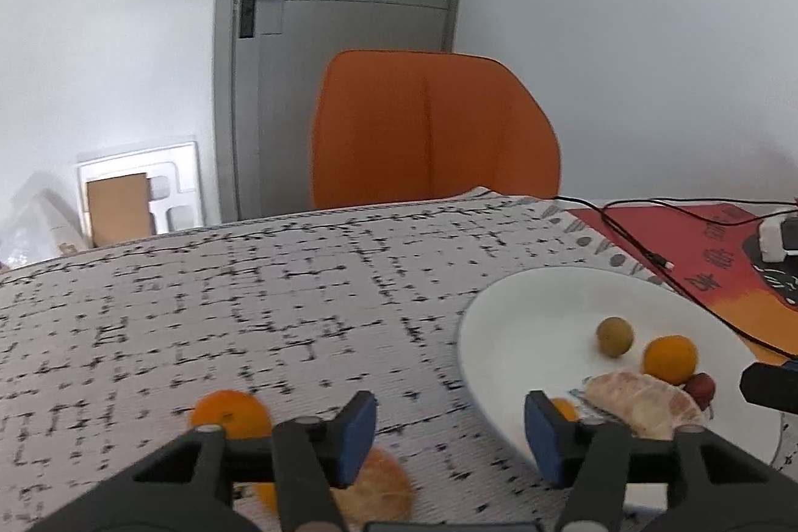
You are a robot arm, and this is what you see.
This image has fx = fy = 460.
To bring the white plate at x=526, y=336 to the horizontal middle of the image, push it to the left.
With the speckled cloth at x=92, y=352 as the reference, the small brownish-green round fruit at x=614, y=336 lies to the right in the picture.
